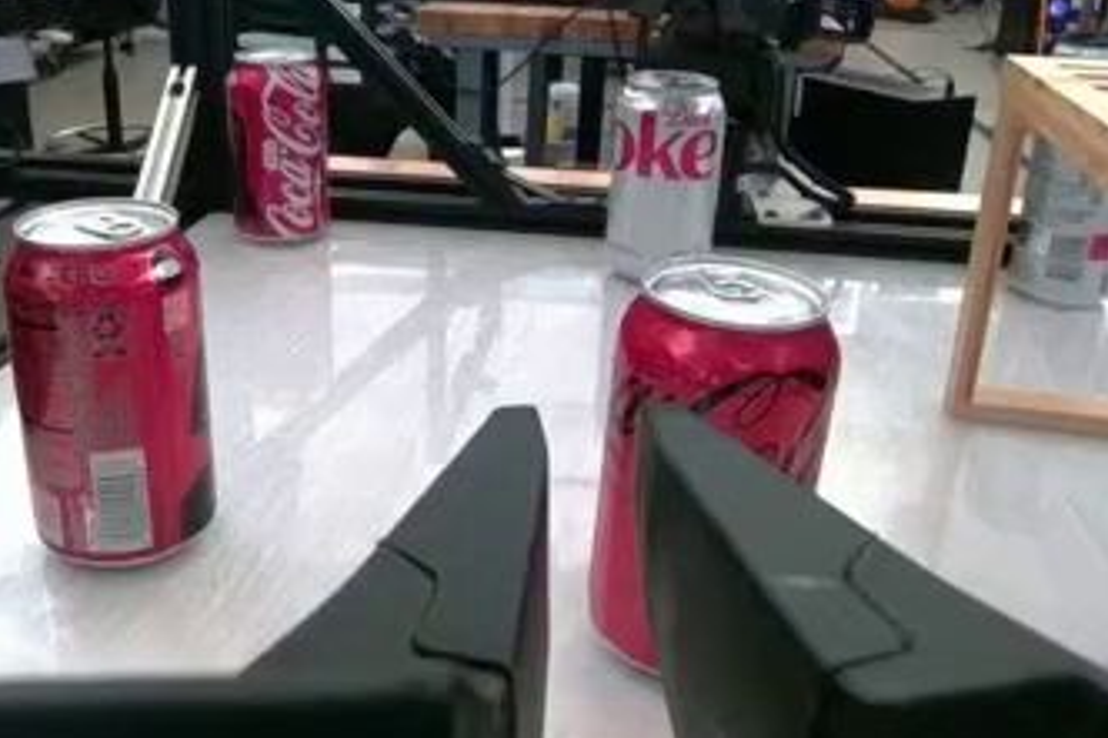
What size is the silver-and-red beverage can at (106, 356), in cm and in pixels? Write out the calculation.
Physical span ≈ 12.8 cm
Endpoints: (95, 200), (122, 563)
Span in pixels = √((122 - 95)² + (563 - 200)²) = 364 px
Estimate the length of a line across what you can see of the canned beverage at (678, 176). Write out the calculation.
Physical span ≈ 6.3 cm
Endpoints: (614, 171), (720, 180)
Span in pixels = √((720 - 614)² + (180 - 171)²) = 106 px
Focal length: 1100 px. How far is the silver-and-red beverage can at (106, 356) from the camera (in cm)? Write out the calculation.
Distance = focal length × physical span / span in pixels = 1100 × 12.8 / 364 = 38.7 cm
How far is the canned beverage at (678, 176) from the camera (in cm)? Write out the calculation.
Distance = focal length × physical span / span in pixels = 1100 × 6.3 / 106 = 65.4 cm
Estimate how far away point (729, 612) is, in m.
0.076
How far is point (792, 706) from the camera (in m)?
0.065
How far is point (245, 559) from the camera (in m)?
0.406
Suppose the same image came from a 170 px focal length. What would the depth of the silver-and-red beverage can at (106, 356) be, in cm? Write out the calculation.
Distance = focal length × physical span / span in pixels = 170 × 12.8 / 364 = 6.0 cm
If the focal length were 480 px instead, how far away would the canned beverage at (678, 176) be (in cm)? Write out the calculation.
Distance = focal length × physical span / span in pixels = 480 × 6.3 / 106 = 28.5 cm
